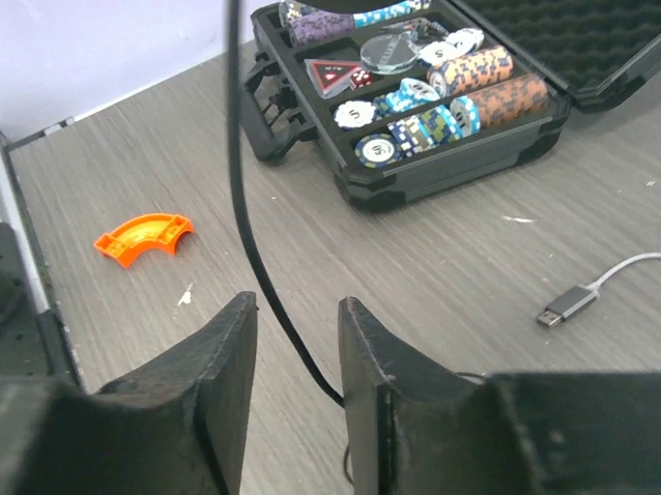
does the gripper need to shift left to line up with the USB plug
no

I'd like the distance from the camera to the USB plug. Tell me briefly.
Close to 32.6cm.

